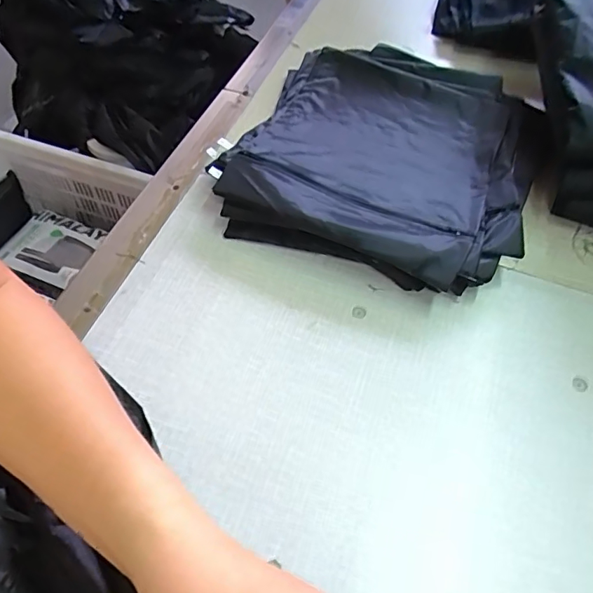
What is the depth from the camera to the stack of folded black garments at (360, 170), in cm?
58.8
